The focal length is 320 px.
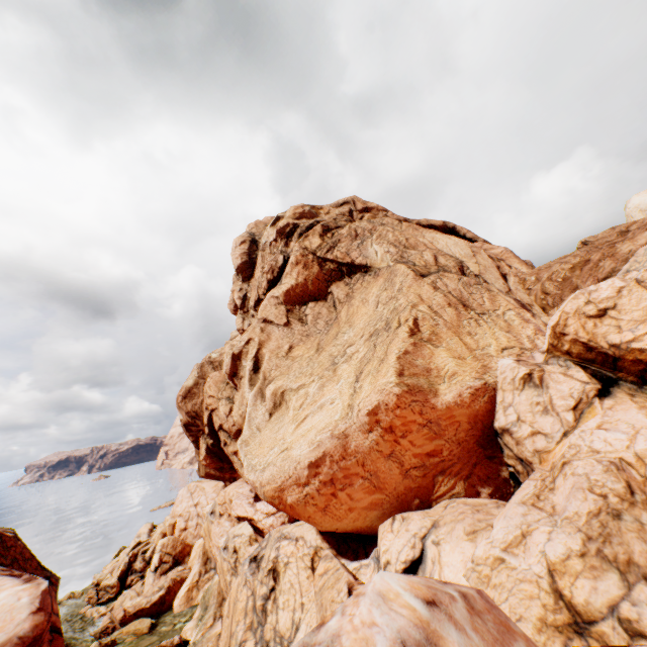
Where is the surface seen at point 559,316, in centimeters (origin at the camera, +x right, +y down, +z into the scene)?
(920, -26, 1260)

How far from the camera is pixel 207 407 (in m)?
24.1

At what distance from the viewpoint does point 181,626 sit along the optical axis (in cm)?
2988

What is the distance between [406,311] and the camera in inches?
662

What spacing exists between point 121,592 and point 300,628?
135 feet

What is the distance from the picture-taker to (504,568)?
7.67m

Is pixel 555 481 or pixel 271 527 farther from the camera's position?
pixel 271 527

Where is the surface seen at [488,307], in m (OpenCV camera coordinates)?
(9.33, -0.88, 18.27)

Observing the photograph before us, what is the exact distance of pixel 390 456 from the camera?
1325 centimetres

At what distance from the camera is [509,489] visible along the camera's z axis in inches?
533

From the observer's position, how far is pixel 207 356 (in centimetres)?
3512

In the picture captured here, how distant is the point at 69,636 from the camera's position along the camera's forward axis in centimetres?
3108

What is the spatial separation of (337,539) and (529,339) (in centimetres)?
1325

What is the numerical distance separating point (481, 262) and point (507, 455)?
46.8ft

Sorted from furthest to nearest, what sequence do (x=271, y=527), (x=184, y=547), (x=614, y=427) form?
(x=184, y=547) → (x=271, y=527) → (x=614, y=427)

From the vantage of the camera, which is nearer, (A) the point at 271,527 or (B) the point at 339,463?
(B) the point at 339,463

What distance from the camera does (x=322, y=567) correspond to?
1312 cm

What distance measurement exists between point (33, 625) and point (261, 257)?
74.2 ft

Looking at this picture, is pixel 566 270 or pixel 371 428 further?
pixel 566 270

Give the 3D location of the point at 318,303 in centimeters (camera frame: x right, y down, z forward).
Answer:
(-31, -133, 2180)

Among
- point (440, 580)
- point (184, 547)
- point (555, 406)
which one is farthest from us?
point (184, 547)

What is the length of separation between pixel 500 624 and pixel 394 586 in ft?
5.06

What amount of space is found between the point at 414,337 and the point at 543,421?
5.94m
